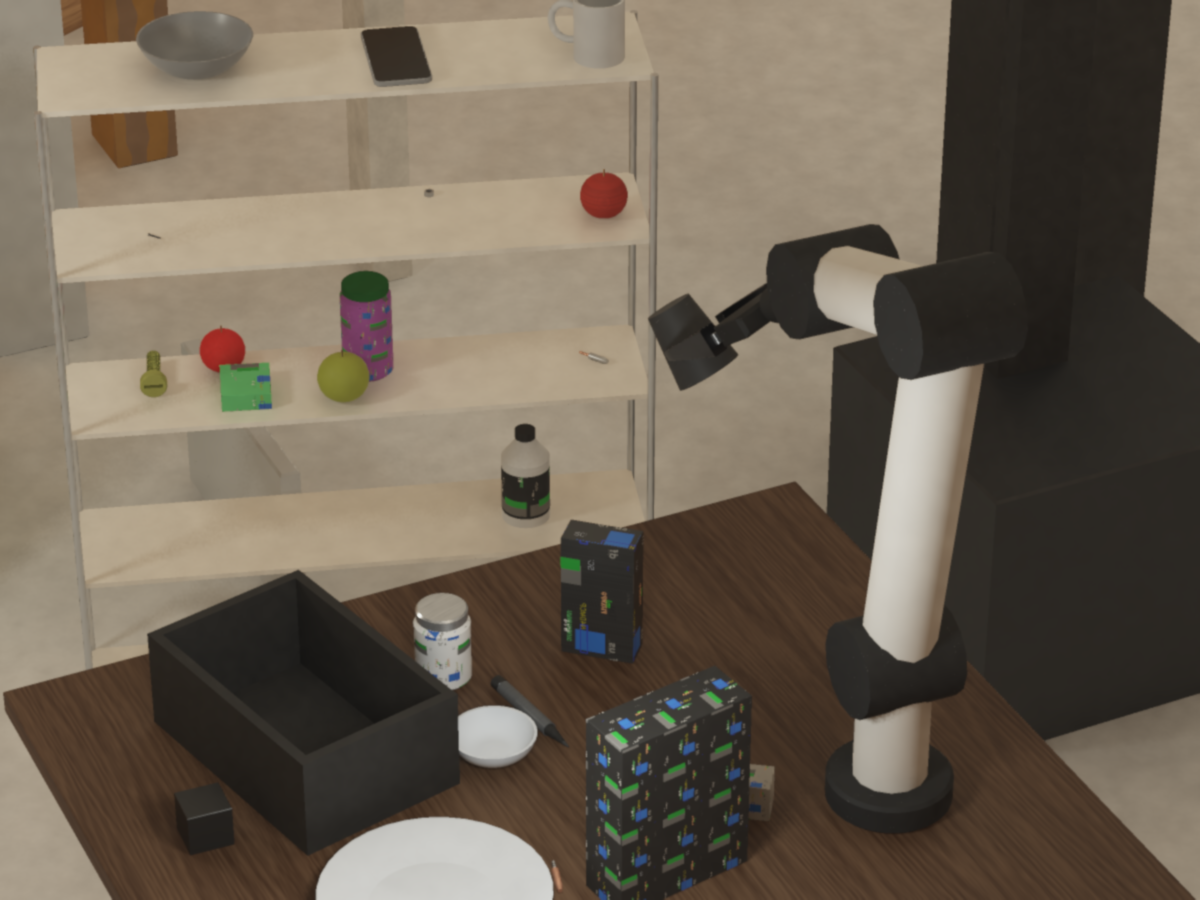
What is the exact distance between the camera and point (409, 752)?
152.42 inches

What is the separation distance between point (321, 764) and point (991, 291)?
0.875m

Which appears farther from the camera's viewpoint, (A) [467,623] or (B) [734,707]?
(A) [467,623]

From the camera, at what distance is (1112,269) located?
19.234 feet

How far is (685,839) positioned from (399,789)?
13.05 inches

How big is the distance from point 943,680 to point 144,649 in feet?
6.245

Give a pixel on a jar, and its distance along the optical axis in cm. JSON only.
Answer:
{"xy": [444, 638], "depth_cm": 404.0}

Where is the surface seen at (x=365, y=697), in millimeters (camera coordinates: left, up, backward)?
(259, -274, -4027)

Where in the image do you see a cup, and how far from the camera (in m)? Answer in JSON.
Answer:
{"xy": [678, 329], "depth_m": 4.148}

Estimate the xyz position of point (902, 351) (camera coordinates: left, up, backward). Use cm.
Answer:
(-29.2, 9.5, -351.2)

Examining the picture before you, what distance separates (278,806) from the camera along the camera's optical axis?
12.651 feet

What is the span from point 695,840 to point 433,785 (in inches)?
12.59

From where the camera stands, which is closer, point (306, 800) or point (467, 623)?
point (306, 800)

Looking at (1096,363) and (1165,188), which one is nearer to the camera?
(1096,363)

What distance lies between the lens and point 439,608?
4.053 metres

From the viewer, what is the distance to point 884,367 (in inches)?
206.16

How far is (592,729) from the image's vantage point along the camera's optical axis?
3676 millimetres

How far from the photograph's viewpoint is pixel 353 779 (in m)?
3.834

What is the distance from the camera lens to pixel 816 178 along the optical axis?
6.650 meters
